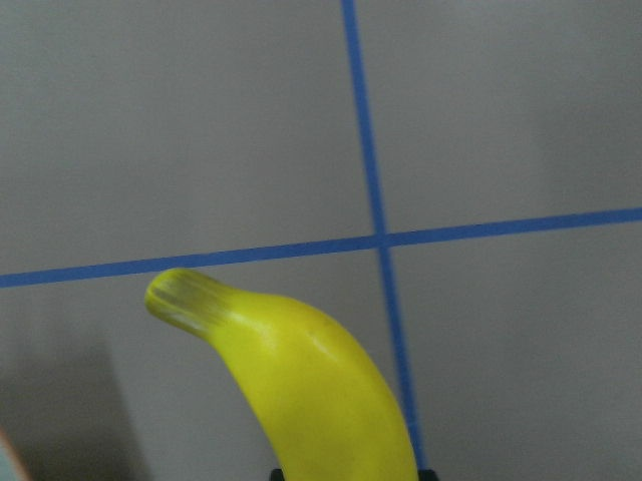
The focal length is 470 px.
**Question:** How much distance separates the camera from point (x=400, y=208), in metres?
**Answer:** around 0.348 metres

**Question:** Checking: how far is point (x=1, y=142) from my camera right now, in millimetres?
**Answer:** around 352 millimetres

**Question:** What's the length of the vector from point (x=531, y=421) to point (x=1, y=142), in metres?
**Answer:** around 0.449 metres

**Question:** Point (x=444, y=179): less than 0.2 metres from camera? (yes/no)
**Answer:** no

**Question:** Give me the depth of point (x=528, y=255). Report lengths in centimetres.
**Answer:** around 34.6 centimetres

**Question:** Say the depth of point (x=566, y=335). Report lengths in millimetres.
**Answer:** around 344 millimetres

